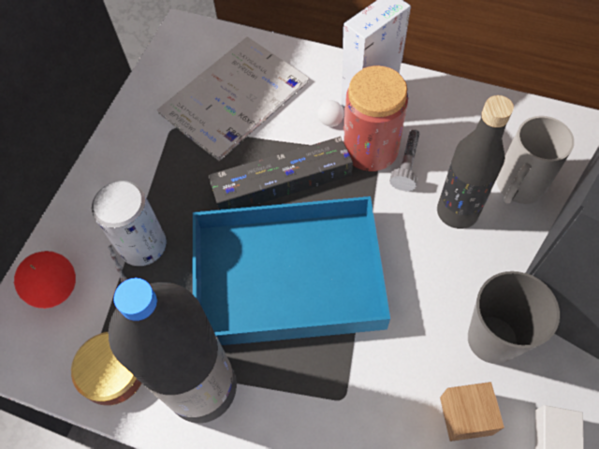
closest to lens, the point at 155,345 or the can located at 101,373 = The point at 155,345.
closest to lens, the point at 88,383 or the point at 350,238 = The point at 88,383.
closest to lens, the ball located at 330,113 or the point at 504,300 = The point at 504,300.
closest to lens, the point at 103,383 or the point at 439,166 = The point at 103,383.
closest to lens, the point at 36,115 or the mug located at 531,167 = The mug located at 531,167.
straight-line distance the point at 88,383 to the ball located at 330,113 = 49.6 centimetres.
